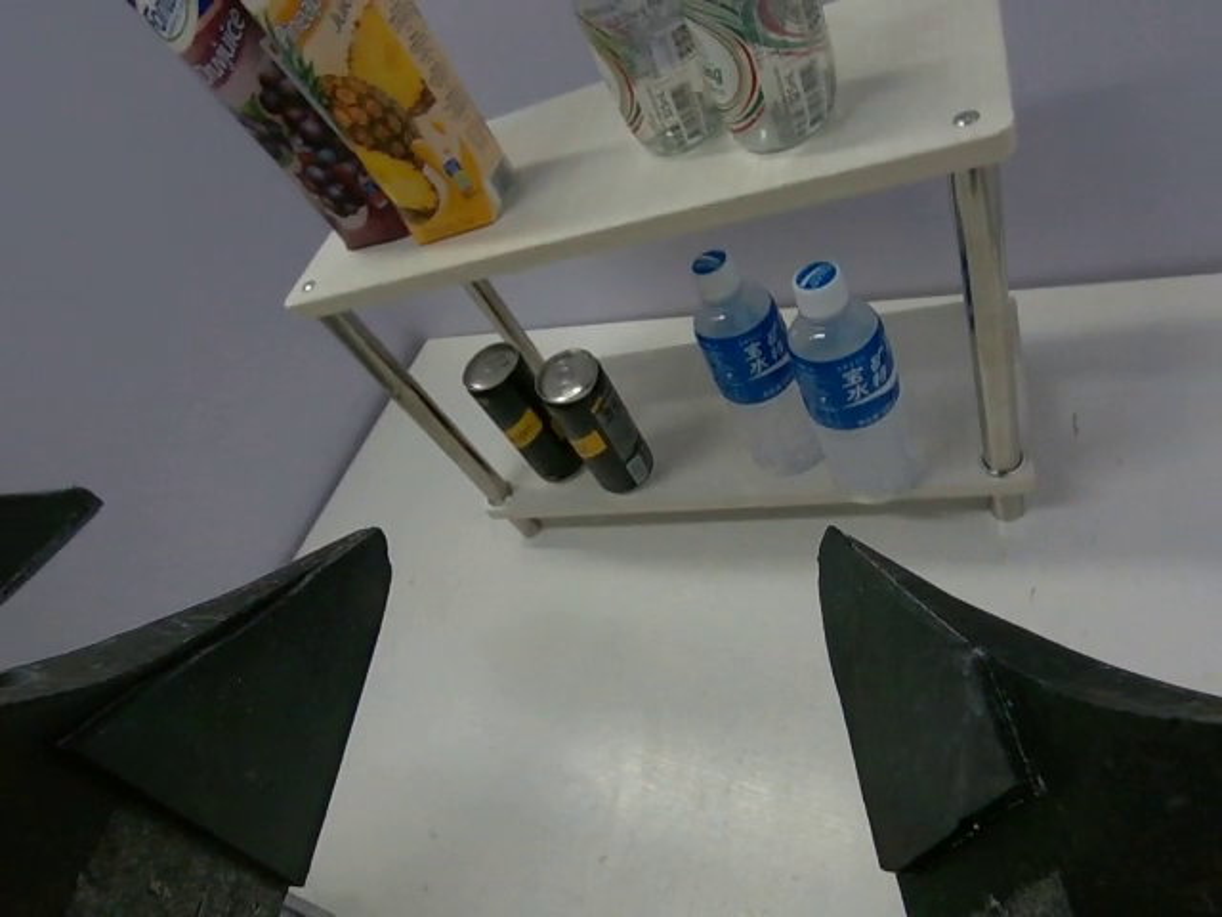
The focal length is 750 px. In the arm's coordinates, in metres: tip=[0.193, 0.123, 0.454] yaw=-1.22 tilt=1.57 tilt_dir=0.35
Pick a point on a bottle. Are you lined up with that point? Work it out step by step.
Bottle: pixel (739, 325)
Going straight down, the gripper lands at: (924, 906)
Gap right in the image ≈ -0.016 m
Gap up in the image ≈ 0.319 m
Image right, in the arm's axes = (cos(yaw), sin(yaw)) = (cos(-1.22), sin(-1.22)) = (0.344, -0.939)
Image up, in the arm's axes = (-sin(yaw), cos(yaw)) = (0.939, 0.344)
Move = gap right × image right + gap up × image up = -0.016 × (0.344, -0.939) + 0.319 × (0.939, 0.344) = (0.294, 0.125) m
Target = tip + move = (0.193, 0.123) + (0.294, 0.125) = (0.487, 0.248) m
Distance to move = √(0.294² + 0.125²) = 0.319 m
Lined up (within 0.02 m)? 0.319 ≥ 0.02, so no
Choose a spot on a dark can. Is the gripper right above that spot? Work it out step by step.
Dark can: pixel (579, 392)
Going straight down, the gripper lands at: (924, 906)
Gap right in the image ≈ -0.151 m
Gap up in the image ≈ 0.326 m
Image right, in the arm's axes = (cos(yaw), sin(yaw)) = (cos(-1.22), sin(-1.22)) = (0.344, -0.939)
Image up, in the arm's axes = (-sin(yaw), cos(yaw)) = (0.939, 0.344)
Move = gap right × image right + gap up × image up = -0.151 × (0.344, -0.939) + 0.326 × (0.939, 0.344) = (0.254, 0.254) m
Target = tip + move = (0.193, 0.123) + (0.254, 0.254) = (0.447, 0.377) m
Distance to move = √(0.254² + 0.254²) = 0.359 m
Lined up (within 0.02 m)? 0.359 ≥ 0.02, so no
